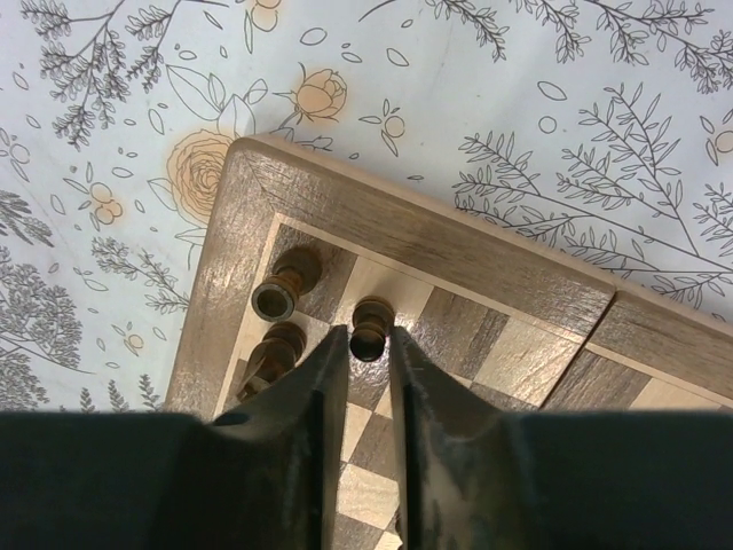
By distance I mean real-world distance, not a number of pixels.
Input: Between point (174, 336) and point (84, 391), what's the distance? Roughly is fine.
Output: Estimated: 68 millimeters.
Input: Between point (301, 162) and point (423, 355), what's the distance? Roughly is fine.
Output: Estimated: 80 millimeters.
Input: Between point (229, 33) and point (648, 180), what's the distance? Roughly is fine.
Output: Estimated: 163 millimeters.
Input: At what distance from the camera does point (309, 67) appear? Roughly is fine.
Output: About 163 millimeters.
